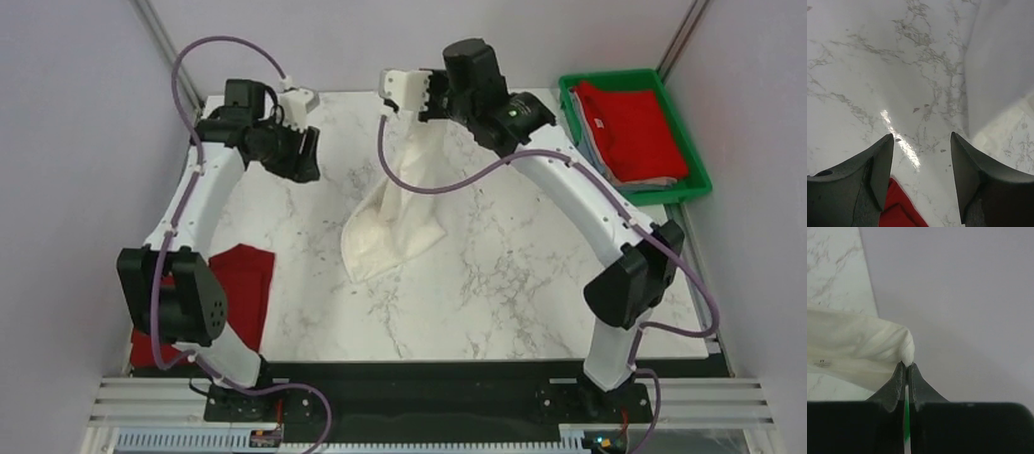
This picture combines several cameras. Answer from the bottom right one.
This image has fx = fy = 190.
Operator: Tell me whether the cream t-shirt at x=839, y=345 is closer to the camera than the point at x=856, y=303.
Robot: yes
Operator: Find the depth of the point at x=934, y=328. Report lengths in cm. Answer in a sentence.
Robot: The point at x=934, y=328 lies at roughly 49.7 cm from the camera.
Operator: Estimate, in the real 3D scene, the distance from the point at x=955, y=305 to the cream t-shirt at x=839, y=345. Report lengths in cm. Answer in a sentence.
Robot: The vector from the point at x=955, y=305 to the cream t-shirt at x=839, y=345 has a length of 30.1 cm.
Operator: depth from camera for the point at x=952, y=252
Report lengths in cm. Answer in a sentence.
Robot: The distance between the lens and the point at x=952, y=252 is 39.3 cm.
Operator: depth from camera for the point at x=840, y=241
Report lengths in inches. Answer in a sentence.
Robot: From the lens, the point at x=840, y=241 is about 17.1 in away.
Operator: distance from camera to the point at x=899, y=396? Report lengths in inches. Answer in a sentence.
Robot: The point at x=899, y=396 lies at roughly 3.2 in from the camera.
